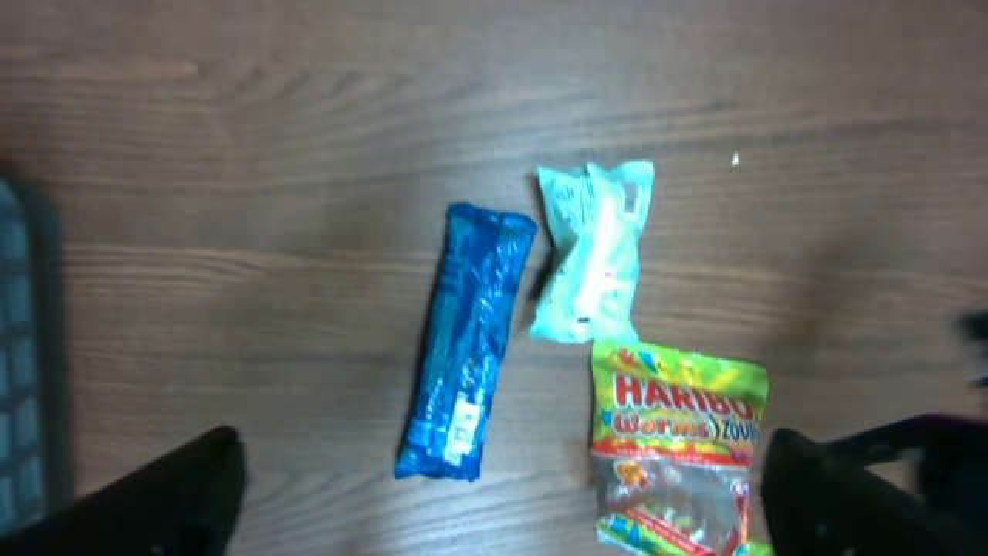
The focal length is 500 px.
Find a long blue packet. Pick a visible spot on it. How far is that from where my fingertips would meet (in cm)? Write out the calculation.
Where the fingertips would meet: at (492, 456), depth ≈ 9.5 cm
Long blue packet: at (488, 237), depth ≈ 33.6 cm
Forward = object depth - fingertip depth = 33.6 - 9.5 = 24.1 cm
Right of the fingertips ≈ -0.5 cm
Down from the fingertips ≈ -6.2 cm
Total distance = √(forward² + right² + down²) = √(24.1² + (-0.5)² + (-6.2)²) = 24.9 cm
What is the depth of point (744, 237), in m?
0.38
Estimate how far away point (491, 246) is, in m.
0.34
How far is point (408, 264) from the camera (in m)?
0.35
